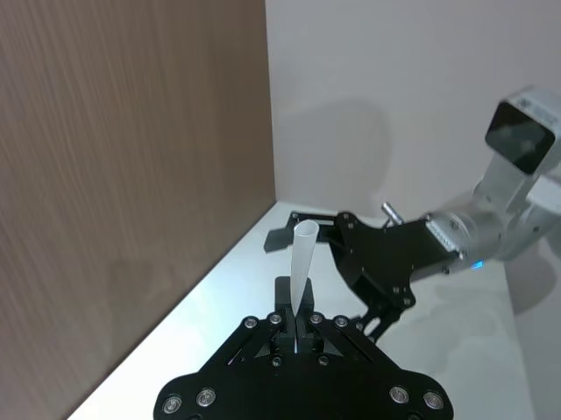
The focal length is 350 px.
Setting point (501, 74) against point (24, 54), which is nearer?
point (24, 54)

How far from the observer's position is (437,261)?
268 mm

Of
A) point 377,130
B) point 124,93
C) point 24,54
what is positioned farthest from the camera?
point 377,130

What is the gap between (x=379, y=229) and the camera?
0.900 feet

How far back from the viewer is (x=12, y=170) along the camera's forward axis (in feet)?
0.994

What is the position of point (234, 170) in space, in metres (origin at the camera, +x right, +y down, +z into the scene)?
(-0.088, -0.083, 0.653)

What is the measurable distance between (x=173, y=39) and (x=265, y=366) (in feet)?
1.437

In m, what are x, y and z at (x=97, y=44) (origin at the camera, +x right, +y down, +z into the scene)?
(-0.184, -0.171, 0.344)

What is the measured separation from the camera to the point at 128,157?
0.416 metres

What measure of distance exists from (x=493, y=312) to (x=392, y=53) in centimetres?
43.7

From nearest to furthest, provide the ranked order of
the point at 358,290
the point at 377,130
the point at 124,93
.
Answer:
1. the point at 358,290
2. the point at 124,93
3. the point at 377,130

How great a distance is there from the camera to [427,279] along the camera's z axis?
1.946 ft

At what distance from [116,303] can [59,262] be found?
0.114 m

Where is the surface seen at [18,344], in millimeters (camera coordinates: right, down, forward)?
(-265, 132, 345)

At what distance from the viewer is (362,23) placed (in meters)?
0.557

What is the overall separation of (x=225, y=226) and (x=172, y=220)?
0.162 meters

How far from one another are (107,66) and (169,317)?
385mm

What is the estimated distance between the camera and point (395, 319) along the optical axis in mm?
235

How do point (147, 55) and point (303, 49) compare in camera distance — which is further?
point (303, 49)

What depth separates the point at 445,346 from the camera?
0.476 meters

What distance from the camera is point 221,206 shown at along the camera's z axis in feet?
2.103

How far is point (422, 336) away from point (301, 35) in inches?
21.05

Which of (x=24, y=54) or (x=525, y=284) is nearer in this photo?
(x=24, y=54)
